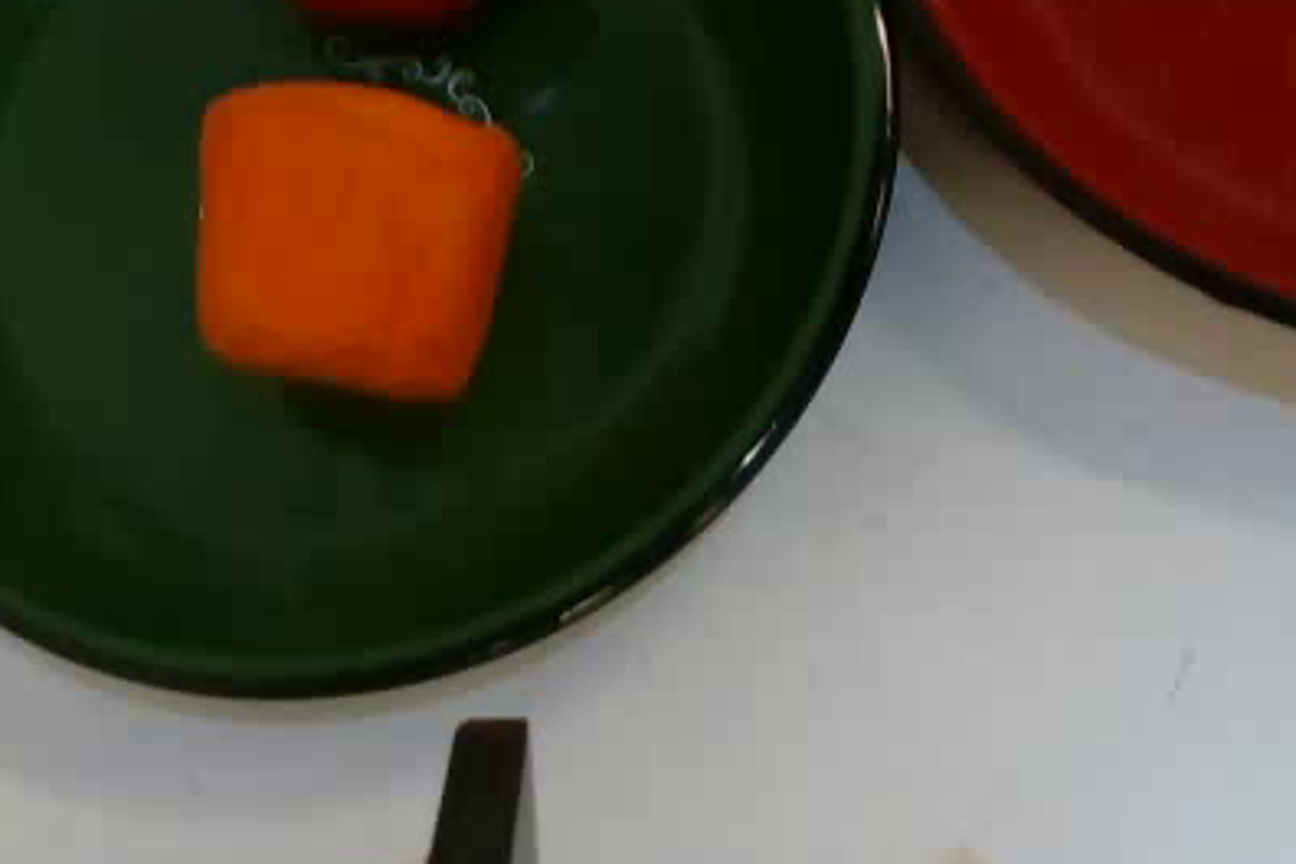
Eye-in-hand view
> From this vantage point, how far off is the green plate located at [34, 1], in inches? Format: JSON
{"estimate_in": 16.9}
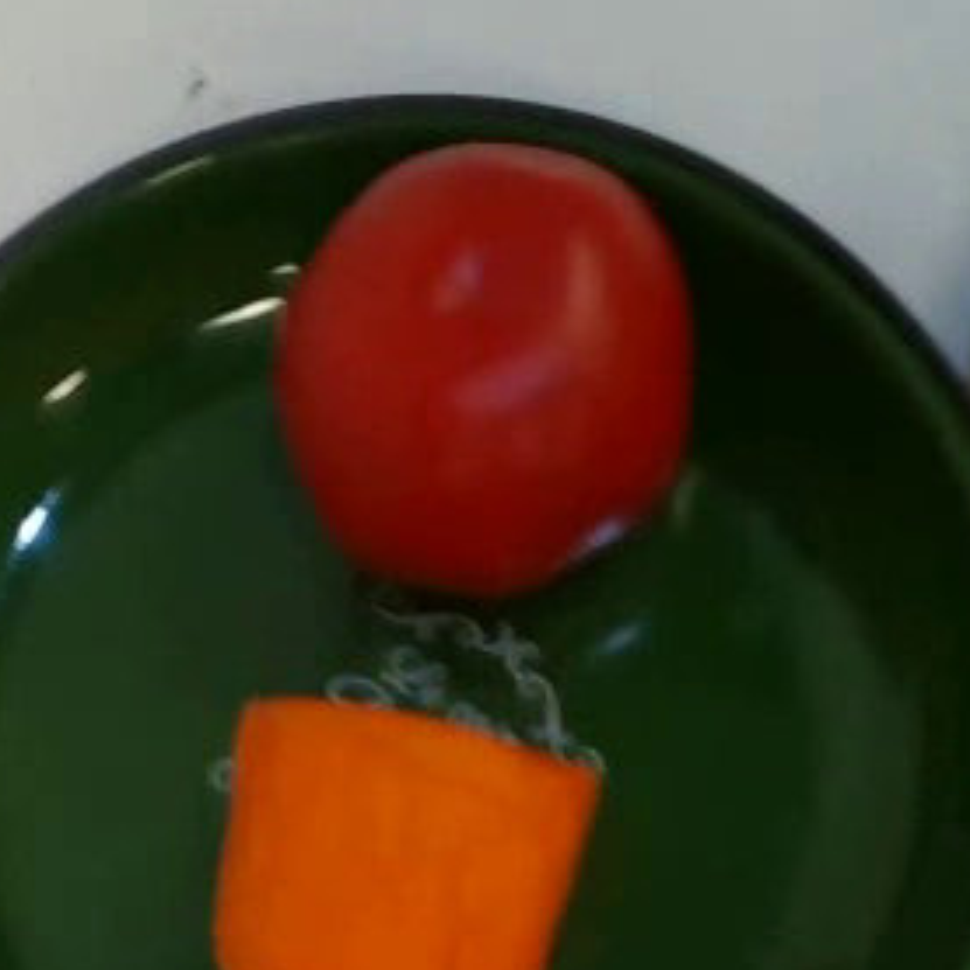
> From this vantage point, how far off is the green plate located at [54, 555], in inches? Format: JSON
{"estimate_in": 16.0}
